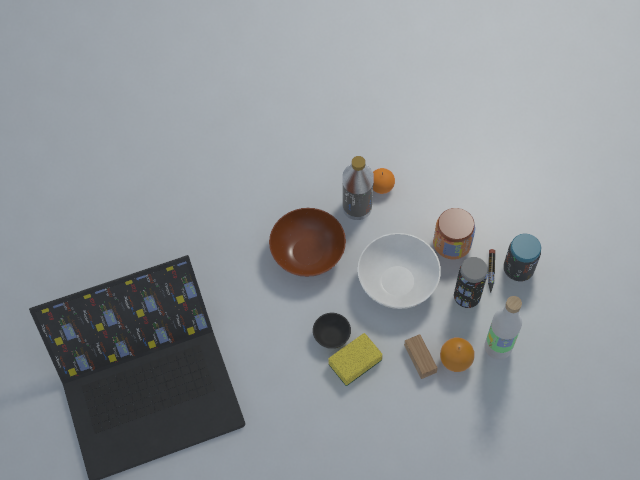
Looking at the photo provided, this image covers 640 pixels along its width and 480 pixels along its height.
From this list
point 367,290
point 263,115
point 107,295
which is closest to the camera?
point 107,295

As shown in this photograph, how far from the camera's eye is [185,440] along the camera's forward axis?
2137 millimetres

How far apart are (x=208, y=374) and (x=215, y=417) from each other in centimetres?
9.6

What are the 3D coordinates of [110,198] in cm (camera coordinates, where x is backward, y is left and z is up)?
(-242.1, 49.0, 9.7)

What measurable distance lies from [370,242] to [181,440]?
0.61 metres

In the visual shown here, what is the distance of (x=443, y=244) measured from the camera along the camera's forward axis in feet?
7.48

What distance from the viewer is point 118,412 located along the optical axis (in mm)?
2166

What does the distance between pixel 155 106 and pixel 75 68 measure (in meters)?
0.24

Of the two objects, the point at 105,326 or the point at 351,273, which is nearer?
the point at 105,326

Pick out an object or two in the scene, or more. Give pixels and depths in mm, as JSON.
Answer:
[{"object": "laptop", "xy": [139, 367], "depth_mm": 2212}, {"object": "bowl", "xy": [331, 330], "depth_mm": 2252}]

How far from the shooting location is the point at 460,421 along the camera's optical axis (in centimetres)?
215.7

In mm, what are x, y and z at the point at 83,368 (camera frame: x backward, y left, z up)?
(-2193, 501, -272)

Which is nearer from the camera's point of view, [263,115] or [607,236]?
[607,236]

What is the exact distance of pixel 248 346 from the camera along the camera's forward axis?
2.24 meters

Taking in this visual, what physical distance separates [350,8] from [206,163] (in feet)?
1.91

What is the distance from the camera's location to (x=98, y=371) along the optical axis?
2.21 metres

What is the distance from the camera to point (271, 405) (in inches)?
85.85

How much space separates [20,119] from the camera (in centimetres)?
252.9
